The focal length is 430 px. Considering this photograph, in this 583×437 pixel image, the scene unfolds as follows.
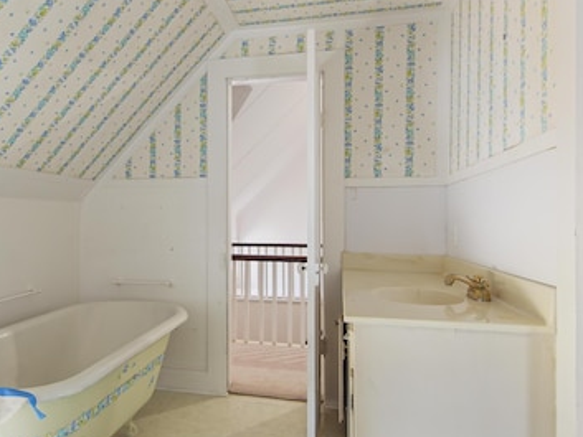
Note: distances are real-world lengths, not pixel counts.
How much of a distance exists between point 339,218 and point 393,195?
14.2 inches

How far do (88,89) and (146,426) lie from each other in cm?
194

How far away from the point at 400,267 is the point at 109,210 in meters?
2.04

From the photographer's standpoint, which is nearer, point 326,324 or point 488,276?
point 488,276

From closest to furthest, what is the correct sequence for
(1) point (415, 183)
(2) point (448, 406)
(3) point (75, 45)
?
(2) point (448, 406)
(3) point (75, 45)
(1) point (415, 183)

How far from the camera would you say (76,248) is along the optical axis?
2928 millimetres

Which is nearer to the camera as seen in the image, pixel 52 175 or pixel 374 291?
pixel 374 291

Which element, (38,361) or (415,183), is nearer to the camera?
(38,361)

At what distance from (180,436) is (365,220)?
67.1 inches

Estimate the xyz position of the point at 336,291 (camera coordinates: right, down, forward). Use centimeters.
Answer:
(27, 47, 282)

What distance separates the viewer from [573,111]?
4.17 ft

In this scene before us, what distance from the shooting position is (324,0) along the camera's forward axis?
2.56 meters

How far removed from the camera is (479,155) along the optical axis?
7.11 feet

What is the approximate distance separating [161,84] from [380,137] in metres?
1.44

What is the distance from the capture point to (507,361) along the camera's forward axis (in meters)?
1.44

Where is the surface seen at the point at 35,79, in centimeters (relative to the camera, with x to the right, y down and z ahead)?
(-117, -64, 181)

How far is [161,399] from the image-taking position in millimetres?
2753

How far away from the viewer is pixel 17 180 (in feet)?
7.16

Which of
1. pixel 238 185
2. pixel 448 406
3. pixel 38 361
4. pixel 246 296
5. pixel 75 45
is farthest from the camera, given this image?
pixel 238 185

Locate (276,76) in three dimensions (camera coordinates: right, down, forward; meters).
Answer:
(-0.12, -0.95, 2.89)

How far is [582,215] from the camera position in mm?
1059

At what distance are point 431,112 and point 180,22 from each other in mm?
1598

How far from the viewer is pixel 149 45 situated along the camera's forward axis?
7.56 feet
